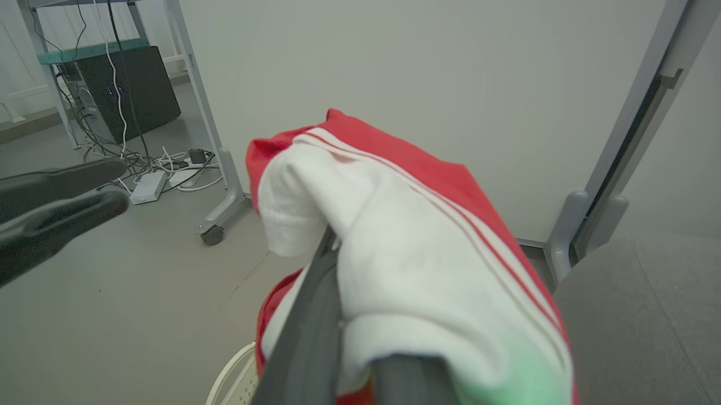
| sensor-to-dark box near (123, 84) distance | 1.506 meters |
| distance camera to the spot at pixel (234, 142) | 0.824 meters |
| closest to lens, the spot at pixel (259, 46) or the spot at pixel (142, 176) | the spot at pixel (259, 46) |
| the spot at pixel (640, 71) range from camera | 0.447 meters |
